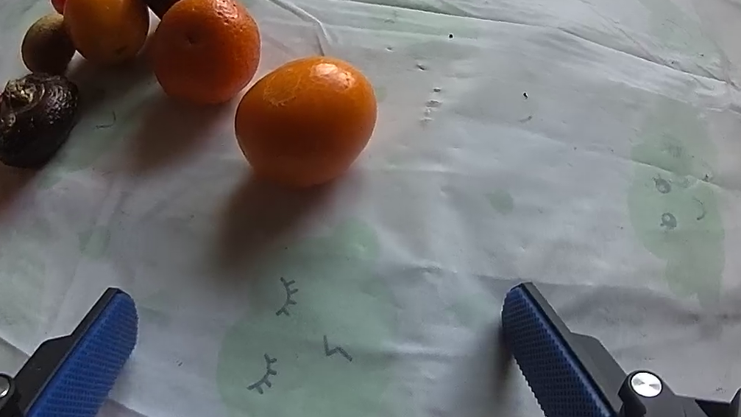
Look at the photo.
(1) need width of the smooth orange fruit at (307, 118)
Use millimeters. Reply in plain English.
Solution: Just about 41 millimetres.
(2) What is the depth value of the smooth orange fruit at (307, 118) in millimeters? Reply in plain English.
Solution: I'd estimate 119 millimetres.
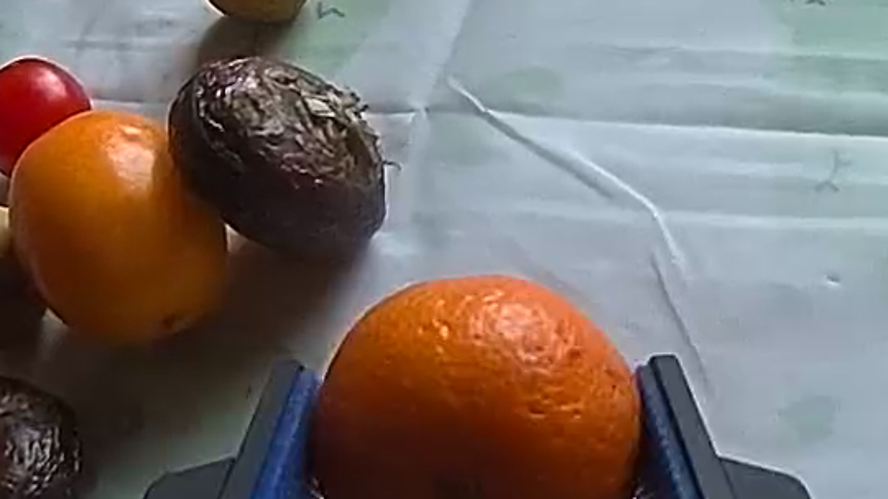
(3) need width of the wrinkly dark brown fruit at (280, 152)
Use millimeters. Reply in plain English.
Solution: Just about 39 millimetres.
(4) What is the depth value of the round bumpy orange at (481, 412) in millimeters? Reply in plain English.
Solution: I'd estimate 101 millimetres.
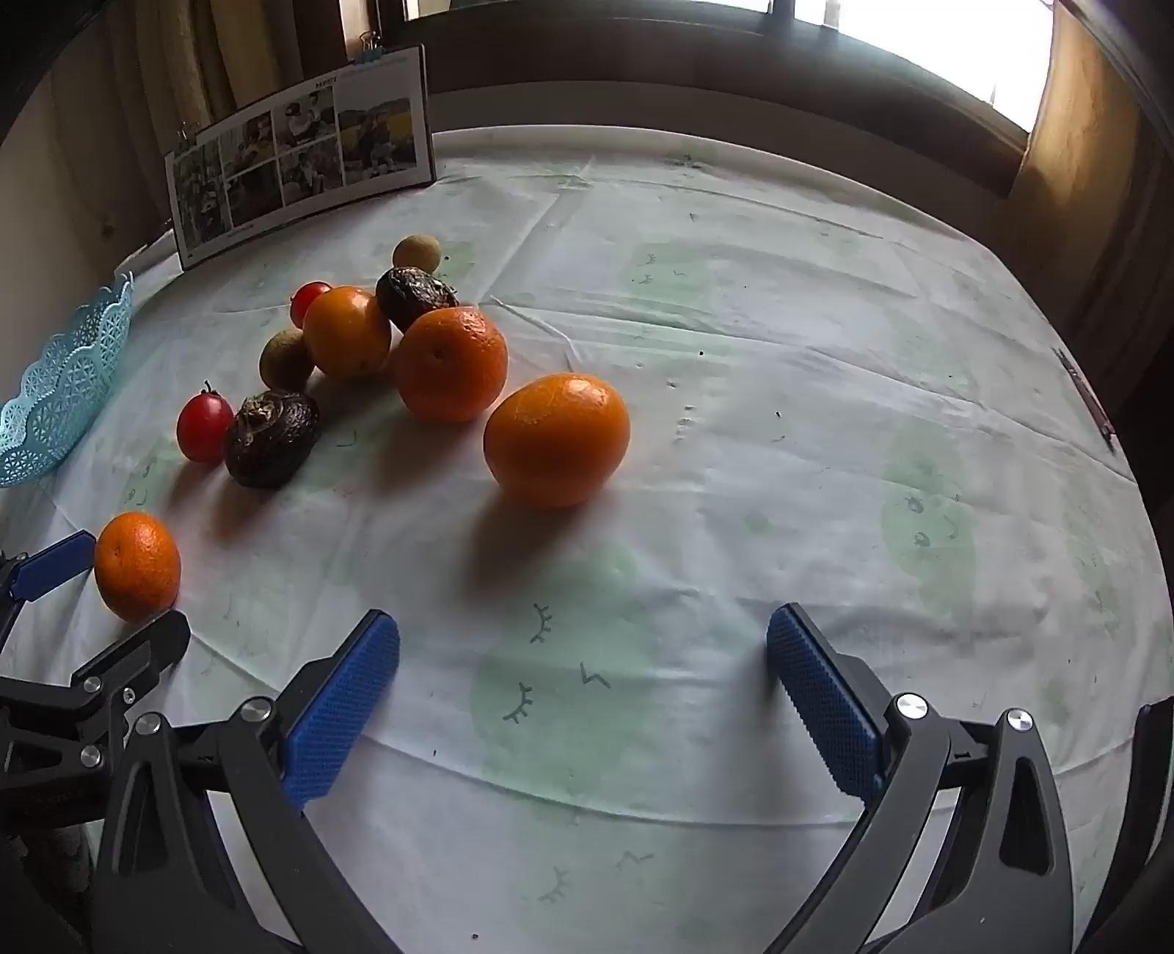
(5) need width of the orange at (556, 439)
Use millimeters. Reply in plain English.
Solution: Just about 34 millimetres.
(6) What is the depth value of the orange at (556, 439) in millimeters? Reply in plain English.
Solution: I'd estimate 113 millimetres.
